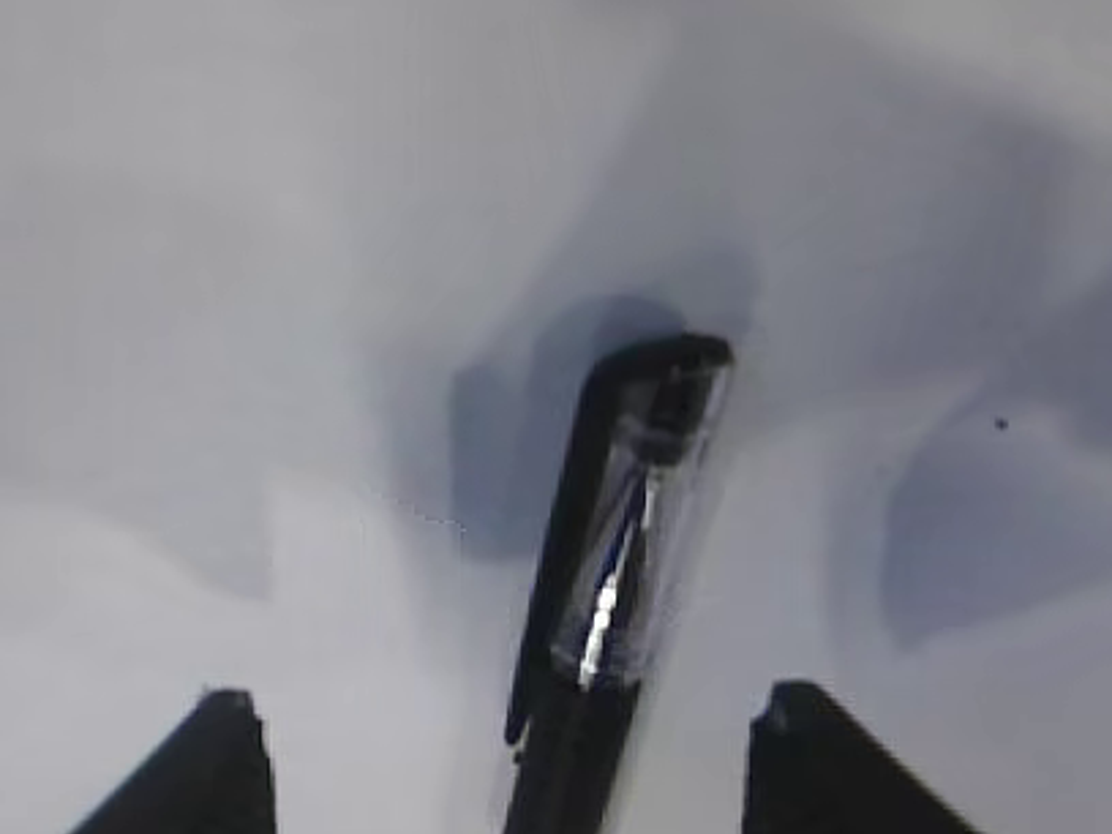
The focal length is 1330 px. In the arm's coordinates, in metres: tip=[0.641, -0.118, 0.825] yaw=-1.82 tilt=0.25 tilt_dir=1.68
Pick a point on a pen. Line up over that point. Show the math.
Pen: at (655, 393)
Spot straight below the gripper: (539, 604)
Gap right in the picture: about 0.010 m
Gap up in the picture: about 0.025 m
Picture right, in the arm's axes = (cos(yaw), sin(yaw)) = (cos(-1.82), sin(-1.82)) = (-0.247, -0.969)
Picture up, in the arm's axes = (-sin(yaw), cos(yaw)) = (0.969, -0.247)
Move = gap right * picture right + gap up * picture up = 0.010 * (-0.247, -0.969) + 0.025 * (0.969, -0.247) = (0.022, -0.016) m
Target = tip + move = (0.641, -0.118) + (0.022, -0.016) = (0.663, -0.134) m
Distance to move = sqrt(0.022^2 + (-0.016)^2) = 0.027 m
Lined up before the move (within 0.02 m)? 0.027 >= 0.02, so no
